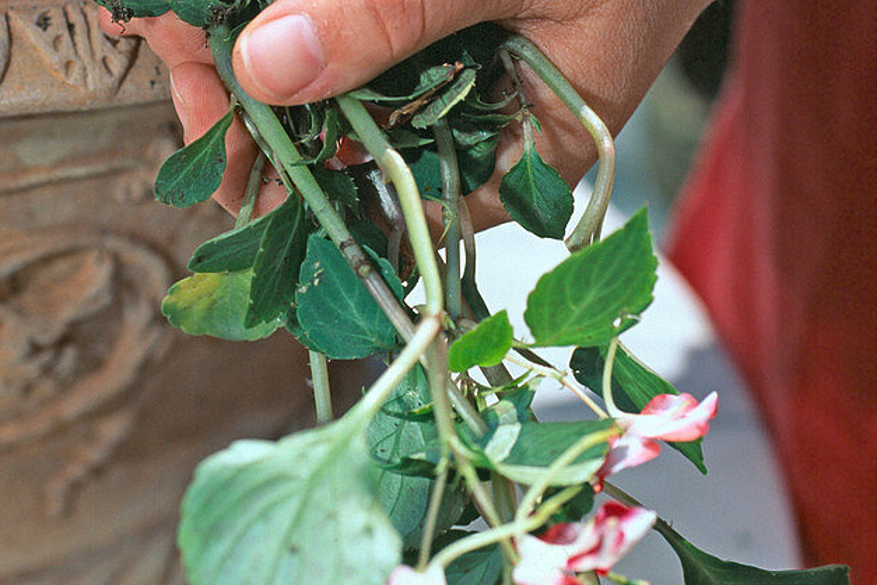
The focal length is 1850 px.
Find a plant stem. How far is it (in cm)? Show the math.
Position in the image: (329, 213)
Edges: (209, 41), (480, 431)
Size in pixels = sqrt((480 - 209)^2 + (431 - 41)^2) = 475 px
Real size ≈ 10.0 cm
Depth = focal length * real size / size in pixels = 1850 * 10.0 / 475 = 38.9 cm
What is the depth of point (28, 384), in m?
0.502
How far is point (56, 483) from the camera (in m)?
0.532
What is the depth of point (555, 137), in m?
0.427
